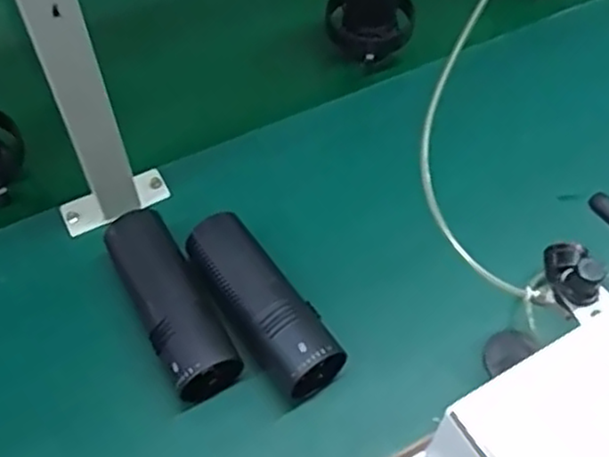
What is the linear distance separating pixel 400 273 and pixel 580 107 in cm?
29.6

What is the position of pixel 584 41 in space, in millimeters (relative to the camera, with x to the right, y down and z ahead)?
(344, -231, 837)

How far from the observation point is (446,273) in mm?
642

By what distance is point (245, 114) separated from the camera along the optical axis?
2.681ft

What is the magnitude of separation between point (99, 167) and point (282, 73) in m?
0.239

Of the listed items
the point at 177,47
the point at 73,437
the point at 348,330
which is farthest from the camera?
the point at 177,47

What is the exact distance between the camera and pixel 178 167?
703 millimetres

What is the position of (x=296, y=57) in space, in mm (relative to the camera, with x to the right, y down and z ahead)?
(-9, -204, 806)

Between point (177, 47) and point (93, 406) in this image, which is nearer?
point (93, 406)

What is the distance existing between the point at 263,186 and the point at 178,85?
16.7 cm

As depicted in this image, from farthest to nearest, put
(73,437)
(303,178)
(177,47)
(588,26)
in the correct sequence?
(588,26) → (177,47) → (303,178) → (73,437)

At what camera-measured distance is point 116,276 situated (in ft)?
1.988

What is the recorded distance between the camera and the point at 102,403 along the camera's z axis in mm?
569

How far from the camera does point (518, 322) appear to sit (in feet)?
1.980

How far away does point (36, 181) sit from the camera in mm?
700

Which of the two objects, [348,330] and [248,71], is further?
[248,71]

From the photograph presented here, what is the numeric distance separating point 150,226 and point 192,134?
0.777 ft

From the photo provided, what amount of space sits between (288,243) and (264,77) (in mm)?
242

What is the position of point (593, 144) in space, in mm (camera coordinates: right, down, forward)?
(304, -89, 725)

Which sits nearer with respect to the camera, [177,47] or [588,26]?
[177,47]

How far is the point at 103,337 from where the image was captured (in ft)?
1.937

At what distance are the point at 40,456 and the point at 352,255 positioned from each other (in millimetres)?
314

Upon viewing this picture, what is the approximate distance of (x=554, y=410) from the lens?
42.2 centimetres
